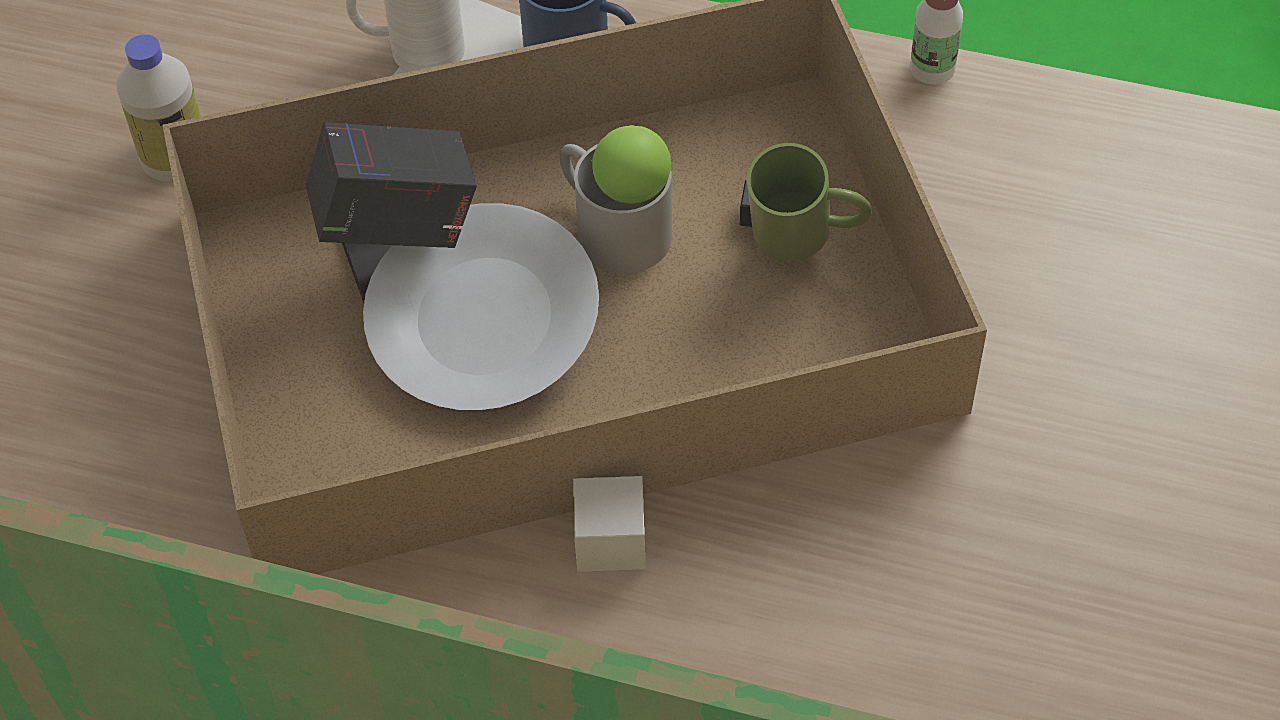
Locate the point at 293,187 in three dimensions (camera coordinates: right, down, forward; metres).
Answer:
(-0.313, -0.156, 1.937)

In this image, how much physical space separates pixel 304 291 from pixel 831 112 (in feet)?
1.680

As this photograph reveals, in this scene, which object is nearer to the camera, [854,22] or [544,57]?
[544,57]

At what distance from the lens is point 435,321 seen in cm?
184.1

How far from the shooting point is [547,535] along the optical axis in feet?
5.689

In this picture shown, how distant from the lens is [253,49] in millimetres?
2049

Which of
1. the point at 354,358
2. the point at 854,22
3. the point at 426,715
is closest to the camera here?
the point at 426,715

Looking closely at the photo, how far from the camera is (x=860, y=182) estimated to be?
6.349ft

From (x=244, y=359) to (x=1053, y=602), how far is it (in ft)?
2.323

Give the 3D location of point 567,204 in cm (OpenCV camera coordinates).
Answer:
(-6.5, -14.0, 192.8)

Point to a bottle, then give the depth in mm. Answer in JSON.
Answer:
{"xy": [154, 101], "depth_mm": 1873}

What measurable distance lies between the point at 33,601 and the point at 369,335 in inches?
18.17

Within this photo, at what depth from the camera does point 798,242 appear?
1826mm

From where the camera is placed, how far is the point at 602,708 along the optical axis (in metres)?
1.311

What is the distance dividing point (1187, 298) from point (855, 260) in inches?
11.35

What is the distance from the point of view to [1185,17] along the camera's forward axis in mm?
3140

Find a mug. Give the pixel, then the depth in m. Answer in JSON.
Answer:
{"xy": [616, 230], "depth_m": 1.832}

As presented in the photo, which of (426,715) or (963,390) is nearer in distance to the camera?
(426,715)

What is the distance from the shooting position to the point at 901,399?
68.67 inches
